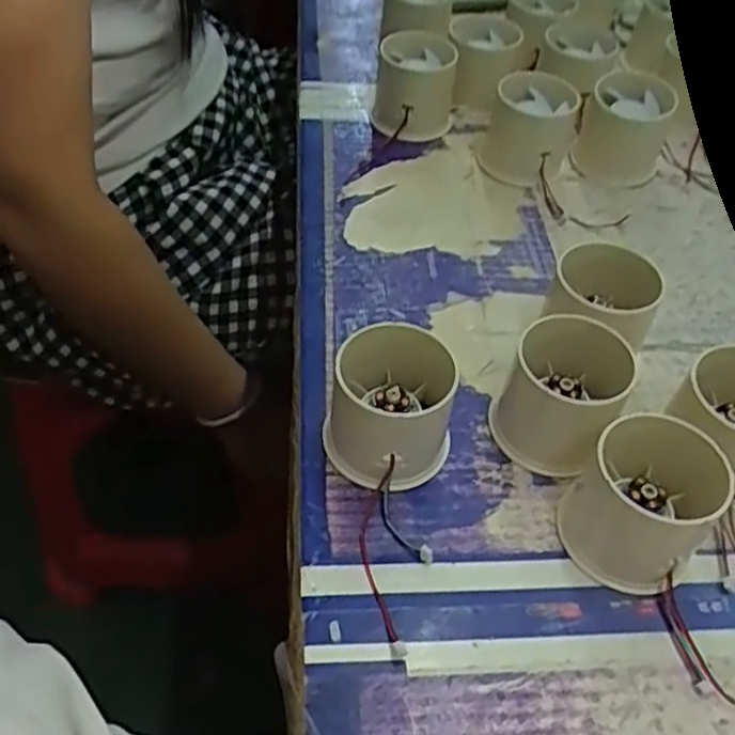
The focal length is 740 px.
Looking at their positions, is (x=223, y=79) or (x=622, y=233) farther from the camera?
(x=223, y=79)

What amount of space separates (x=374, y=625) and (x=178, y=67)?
0.456 meters

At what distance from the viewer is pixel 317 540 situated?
305 mm

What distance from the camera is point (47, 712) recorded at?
244 millimetres

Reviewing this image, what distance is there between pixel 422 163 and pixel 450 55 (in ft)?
0.227

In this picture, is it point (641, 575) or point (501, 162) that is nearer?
point (641, 575)

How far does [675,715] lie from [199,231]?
1.429 feet

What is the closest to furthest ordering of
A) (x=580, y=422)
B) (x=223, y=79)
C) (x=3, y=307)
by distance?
1. (x=580, y=422)
2. (x=3, y=307)
3. (x=223, y=79)

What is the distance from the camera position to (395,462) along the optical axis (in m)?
0.311

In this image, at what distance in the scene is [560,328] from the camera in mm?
333

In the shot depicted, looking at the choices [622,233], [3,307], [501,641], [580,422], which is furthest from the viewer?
[3,307]

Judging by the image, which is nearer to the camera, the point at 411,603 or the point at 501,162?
the point at 411,603

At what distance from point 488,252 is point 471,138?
114 millimetres

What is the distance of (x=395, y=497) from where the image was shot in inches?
12.56

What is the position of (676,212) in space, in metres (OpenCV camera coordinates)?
(0.194, -0.098, 0.468)

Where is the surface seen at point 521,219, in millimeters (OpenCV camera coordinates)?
(95, -91, 456)

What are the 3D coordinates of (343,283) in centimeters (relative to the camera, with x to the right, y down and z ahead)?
(-1.3, -4.6, 40.5)

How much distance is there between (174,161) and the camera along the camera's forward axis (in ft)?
1.868

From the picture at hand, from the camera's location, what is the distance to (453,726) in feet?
0.866

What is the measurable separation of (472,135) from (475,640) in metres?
0.345

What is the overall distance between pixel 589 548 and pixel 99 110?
1.438ft

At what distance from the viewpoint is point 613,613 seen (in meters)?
0.293

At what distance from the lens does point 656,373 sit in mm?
378
